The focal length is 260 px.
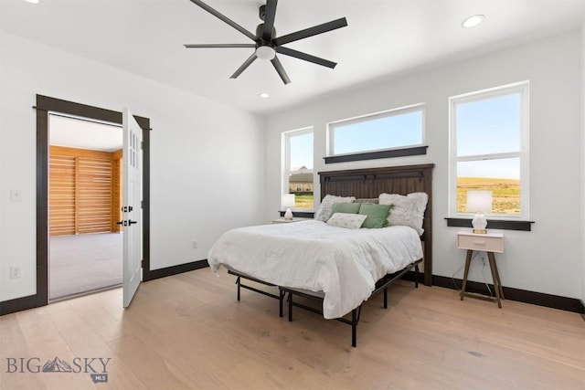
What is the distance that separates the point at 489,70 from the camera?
3.09m

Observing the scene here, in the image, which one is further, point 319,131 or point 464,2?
point 319,131

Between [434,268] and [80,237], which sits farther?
[80,237]

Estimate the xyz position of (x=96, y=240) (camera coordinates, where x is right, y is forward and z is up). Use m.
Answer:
(-5.01, 6.76, -1.17)

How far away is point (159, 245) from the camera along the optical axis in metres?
3.81

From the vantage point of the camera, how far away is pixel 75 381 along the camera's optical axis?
5.39 feet

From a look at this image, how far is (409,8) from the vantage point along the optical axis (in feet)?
7.51

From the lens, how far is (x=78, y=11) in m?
2.35

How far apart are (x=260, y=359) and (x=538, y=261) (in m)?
3.02

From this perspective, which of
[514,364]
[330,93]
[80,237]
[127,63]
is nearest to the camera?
[514,364]

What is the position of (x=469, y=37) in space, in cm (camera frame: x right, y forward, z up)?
(182, 272, 162)

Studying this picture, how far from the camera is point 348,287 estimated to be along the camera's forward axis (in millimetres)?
1911

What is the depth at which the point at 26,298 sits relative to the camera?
2.69 meters

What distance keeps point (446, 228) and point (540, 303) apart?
3.70 feet

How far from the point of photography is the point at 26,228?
2.72 metres

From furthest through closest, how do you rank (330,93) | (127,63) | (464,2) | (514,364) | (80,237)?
(80,237) > (330,93) > (127,63) > (464,2) > (514,364)

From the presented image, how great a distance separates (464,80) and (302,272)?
3.09 m

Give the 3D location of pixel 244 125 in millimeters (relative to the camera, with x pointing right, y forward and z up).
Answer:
(-926, 5098, 1340)

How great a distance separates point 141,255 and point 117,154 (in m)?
6.31

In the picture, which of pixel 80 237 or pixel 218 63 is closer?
pixel 218 63

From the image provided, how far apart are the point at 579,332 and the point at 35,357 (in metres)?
4.25

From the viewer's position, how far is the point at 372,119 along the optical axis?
4.14 m

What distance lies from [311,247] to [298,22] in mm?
2052
